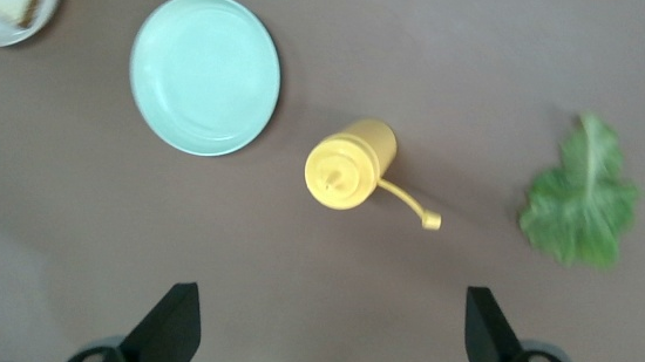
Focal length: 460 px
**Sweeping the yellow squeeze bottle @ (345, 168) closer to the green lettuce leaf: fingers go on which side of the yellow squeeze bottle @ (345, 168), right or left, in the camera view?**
Left.

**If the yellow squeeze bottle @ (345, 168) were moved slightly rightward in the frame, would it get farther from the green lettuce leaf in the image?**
No.

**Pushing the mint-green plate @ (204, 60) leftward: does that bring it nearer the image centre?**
No.

